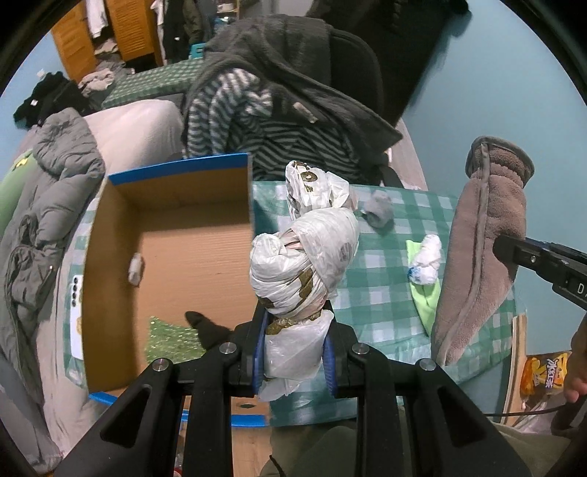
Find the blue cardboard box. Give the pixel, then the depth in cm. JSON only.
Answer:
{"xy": [176, 173], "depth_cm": 26.6}

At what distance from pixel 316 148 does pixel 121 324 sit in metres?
0.56

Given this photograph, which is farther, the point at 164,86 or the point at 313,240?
the point at 164,86

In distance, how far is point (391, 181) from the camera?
495 millimetres

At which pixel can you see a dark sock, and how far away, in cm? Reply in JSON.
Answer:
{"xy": [206, 327], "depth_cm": 25.8}

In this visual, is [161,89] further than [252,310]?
Yes

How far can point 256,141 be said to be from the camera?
512 mm

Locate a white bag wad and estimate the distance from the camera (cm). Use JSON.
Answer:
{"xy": [426, 261], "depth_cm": 30.7}

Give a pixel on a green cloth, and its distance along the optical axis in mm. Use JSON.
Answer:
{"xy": [426, 297], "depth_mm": 326}

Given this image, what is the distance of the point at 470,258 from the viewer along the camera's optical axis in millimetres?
140

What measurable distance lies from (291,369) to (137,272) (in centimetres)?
31.5

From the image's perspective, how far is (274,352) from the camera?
0.09m

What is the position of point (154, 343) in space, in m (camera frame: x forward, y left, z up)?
(0.260, 0.200, -0.139)

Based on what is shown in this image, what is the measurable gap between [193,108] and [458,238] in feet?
1.62

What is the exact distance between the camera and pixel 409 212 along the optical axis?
1.266 ft

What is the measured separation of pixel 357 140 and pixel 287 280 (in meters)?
0.48

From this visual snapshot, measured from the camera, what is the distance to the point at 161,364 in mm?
65

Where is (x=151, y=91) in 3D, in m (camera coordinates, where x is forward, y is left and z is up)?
(1.008, 0.941, 1.044)

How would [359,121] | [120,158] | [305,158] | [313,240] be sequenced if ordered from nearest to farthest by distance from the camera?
[313,240] → [359,121] → [305,158] → [120,158]

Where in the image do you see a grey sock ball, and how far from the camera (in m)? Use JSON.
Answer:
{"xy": [380, 209], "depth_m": 0.330}

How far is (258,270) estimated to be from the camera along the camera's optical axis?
0.295 feet

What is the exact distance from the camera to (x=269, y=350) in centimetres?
8.9
